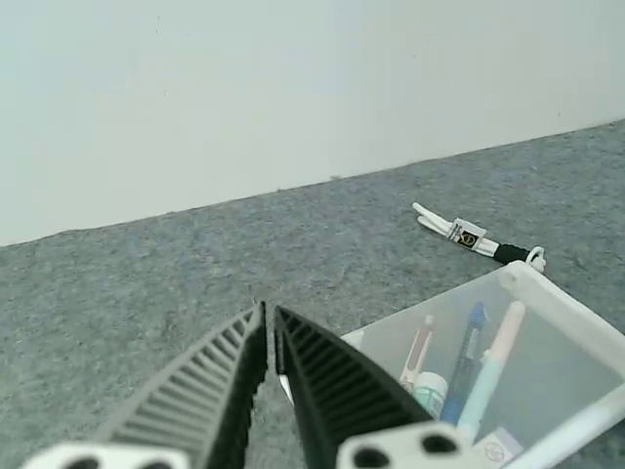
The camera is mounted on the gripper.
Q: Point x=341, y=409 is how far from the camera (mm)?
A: approx. 86 mm
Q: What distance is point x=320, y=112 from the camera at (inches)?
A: approx. 20.4 in
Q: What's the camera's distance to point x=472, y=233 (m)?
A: approx. 0.429 m
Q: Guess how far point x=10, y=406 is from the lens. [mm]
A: approx. 303 mm
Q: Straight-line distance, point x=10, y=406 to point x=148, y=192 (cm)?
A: approx. 25.7 cm
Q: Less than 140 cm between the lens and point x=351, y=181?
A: yes
